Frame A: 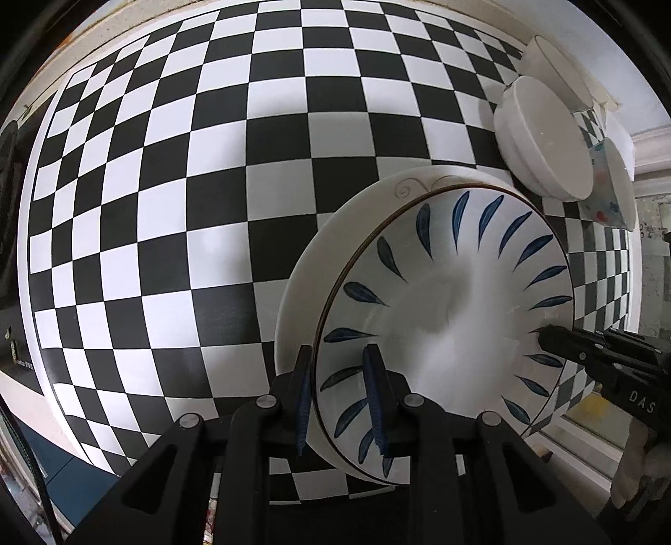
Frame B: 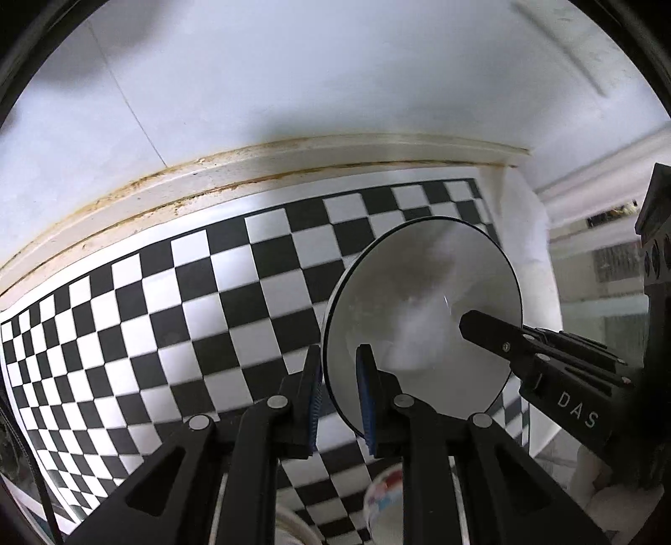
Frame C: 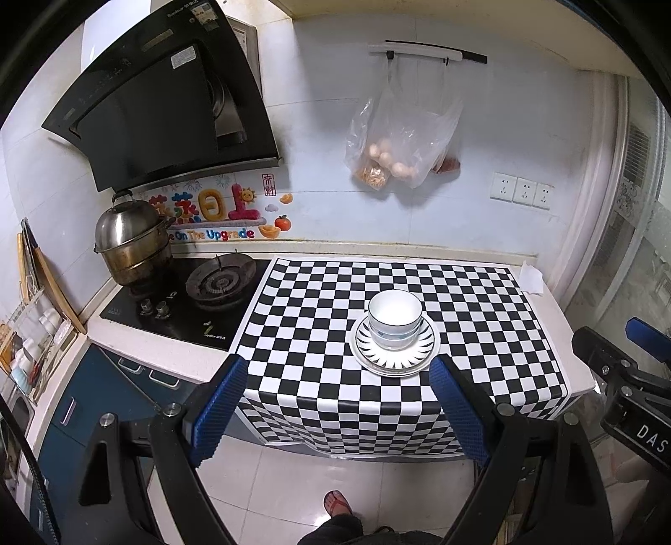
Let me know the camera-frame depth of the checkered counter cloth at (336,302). 0.721 metres
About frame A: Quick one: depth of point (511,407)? 0.136 metres
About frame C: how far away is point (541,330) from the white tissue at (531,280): 0.218 metres
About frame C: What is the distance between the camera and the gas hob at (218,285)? 0.770 metres
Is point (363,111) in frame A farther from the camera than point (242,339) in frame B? No
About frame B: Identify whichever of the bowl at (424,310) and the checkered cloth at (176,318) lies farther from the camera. The checkered cloth
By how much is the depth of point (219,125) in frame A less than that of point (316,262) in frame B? 0.118 metres
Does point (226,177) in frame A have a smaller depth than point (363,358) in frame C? Yes
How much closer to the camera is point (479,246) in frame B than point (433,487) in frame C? 0.704 metres
